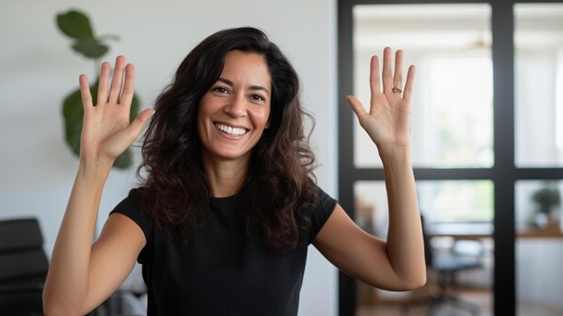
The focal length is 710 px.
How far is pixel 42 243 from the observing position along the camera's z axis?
139 inches

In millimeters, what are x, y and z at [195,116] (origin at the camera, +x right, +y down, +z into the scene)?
(-208, -100, 1722)

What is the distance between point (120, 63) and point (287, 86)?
1.55 feet

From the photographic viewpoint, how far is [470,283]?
4318 mm

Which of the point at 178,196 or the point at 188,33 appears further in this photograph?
the point at 188,33

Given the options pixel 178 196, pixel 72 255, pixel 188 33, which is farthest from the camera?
pixel 188 33

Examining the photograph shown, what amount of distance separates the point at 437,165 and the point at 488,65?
66cm

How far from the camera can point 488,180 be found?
4.20m

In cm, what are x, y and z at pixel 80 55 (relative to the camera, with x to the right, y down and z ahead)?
(-115, -59, 406)

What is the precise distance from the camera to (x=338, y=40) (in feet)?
13.7

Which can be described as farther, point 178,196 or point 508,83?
point 508,83

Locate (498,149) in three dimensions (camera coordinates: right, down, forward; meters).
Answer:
(1.28, -0.05, 4.19)

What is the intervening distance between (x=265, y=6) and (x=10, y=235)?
1.84m

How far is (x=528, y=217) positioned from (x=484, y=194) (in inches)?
12.0

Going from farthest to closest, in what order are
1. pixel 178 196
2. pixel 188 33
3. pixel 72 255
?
1. pixel 188 33
2. pixel 178 196
3. pixel 72 255

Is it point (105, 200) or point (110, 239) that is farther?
point (105, 200)

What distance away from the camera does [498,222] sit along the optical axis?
422cm

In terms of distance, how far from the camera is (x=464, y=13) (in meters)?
4.18

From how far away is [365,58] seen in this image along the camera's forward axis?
4.21 meters

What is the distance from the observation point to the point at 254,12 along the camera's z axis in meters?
4.04

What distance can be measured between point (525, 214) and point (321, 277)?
1287 millimetres

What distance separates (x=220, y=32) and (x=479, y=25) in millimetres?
2868

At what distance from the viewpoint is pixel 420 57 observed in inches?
165
